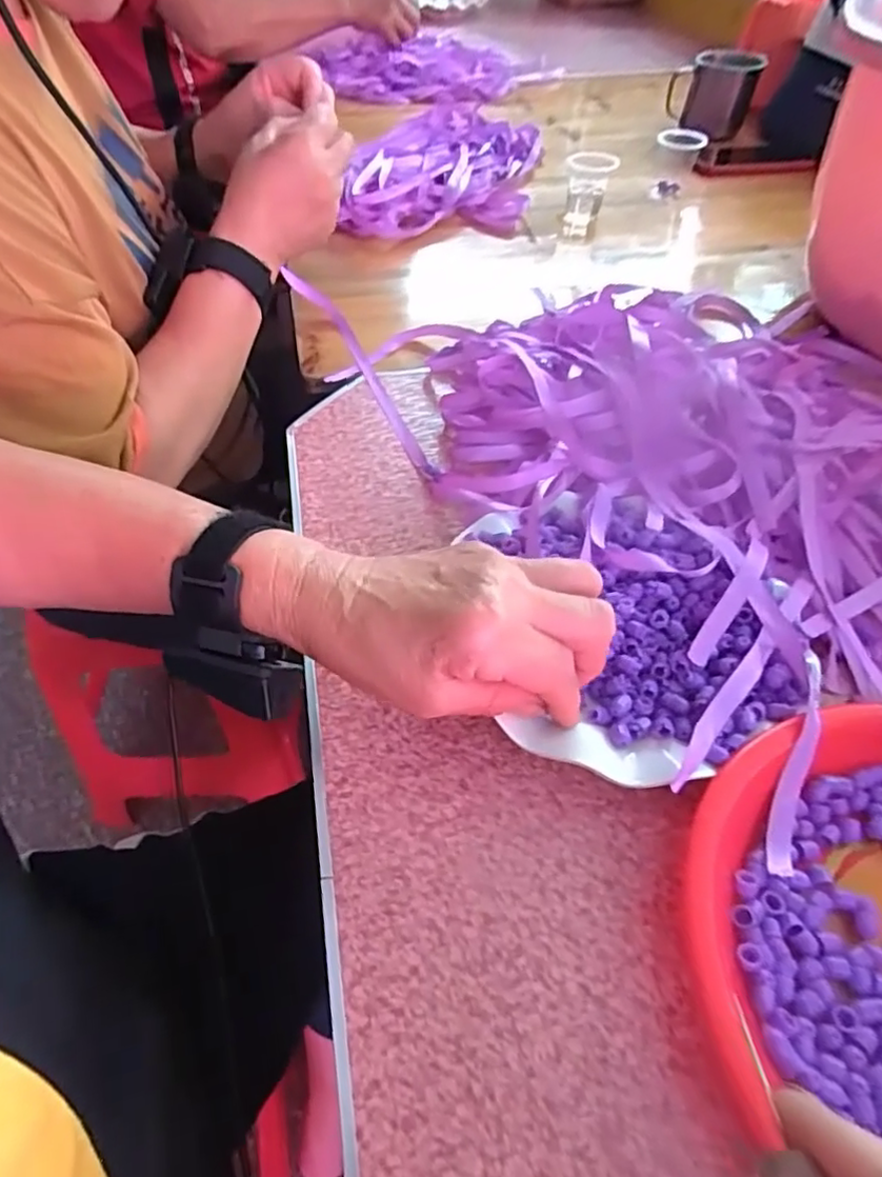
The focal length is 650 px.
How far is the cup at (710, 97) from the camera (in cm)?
87.6
